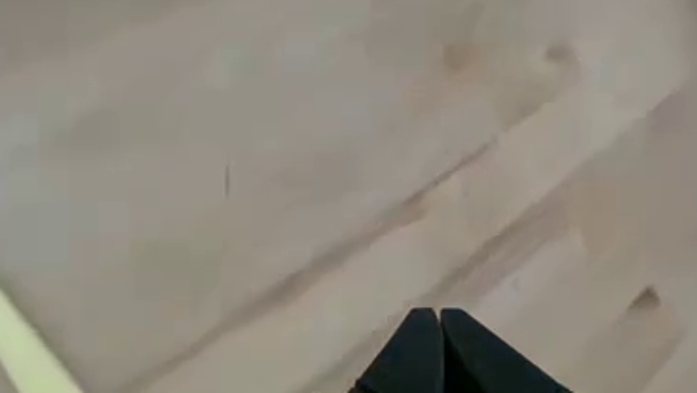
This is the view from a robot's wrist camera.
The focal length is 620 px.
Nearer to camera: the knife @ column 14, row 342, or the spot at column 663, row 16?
The knife @ column 14, row 342.
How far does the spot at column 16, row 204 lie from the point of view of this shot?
Around 25.8 cm.
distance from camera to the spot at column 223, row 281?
Around 28.6 cm.
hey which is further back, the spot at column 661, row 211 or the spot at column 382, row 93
The spot at column 661, row 211.
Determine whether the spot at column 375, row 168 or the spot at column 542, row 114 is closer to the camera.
The spot at column 375, row 168.
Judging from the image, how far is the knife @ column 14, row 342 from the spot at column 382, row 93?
Around 21.4 cm.
